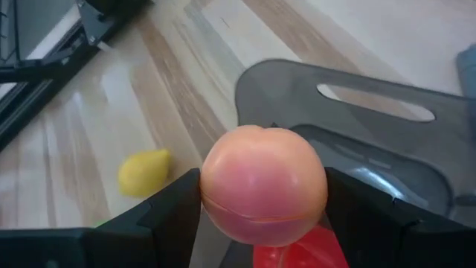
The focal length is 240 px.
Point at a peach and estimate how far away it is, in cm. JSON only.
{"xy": [264, 195], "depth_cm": 8.3}
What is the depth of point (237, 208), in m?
0.085
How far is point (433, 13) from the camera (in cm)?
18.2
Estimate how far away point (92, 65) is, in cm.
37.5
